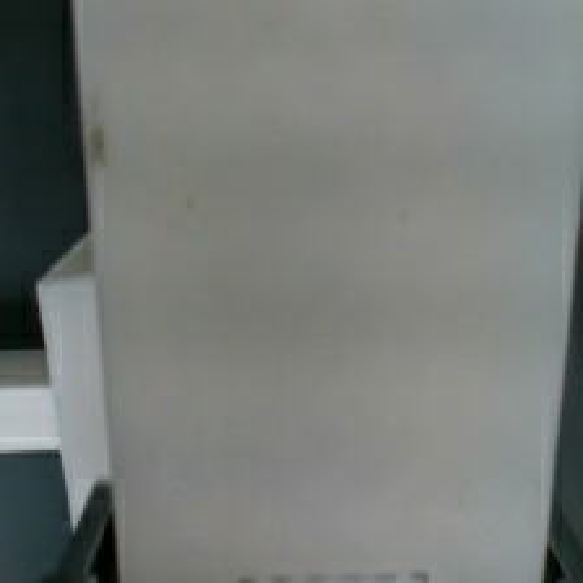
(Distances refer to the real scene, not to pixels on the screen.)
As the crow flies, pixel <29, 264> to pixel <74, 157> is 44 millimetres.
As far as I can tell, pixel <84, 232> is 227 millimetres from the camera.
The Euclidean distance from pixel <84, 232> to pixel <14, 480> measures 100 millimetres.
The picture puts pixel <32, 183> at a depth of 222 millimetres.
